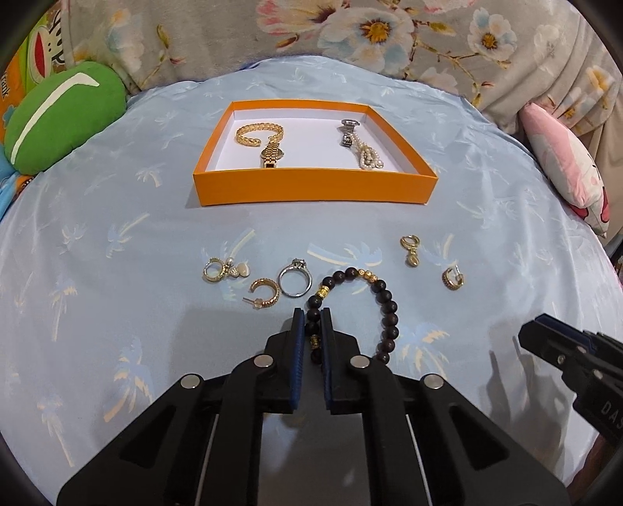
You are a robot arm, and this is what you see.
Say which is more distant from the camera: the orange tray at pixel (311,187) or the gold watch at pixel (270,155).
gold watch
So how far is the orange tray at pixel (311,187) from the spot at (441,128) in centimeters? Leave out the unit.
35.1
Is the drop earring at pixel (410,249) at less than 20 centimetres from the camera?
Yes
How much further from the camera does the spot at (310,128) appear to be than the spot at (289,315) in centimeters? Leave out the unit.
16.3
